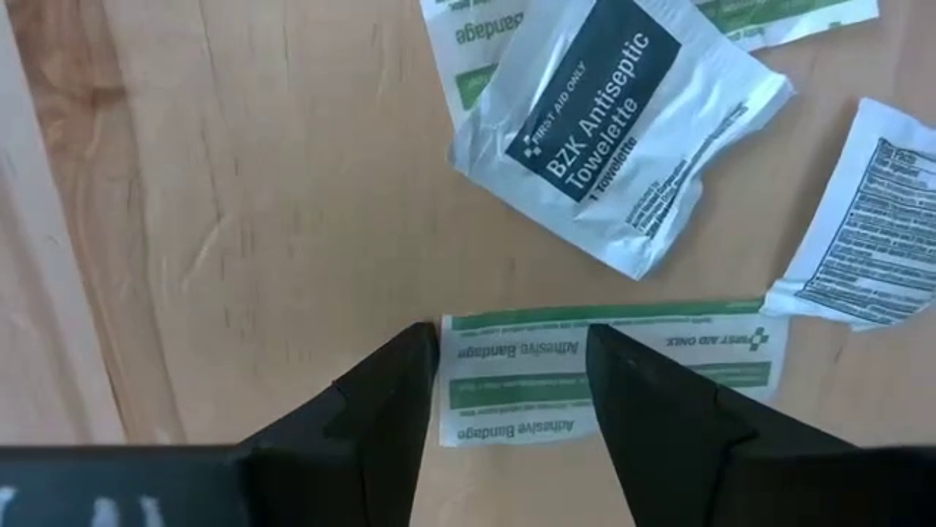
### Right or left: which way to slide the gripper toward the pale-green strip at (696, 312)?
Right.

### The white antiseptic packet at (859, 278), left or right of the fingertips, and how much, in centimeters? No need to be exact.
7 cm right.

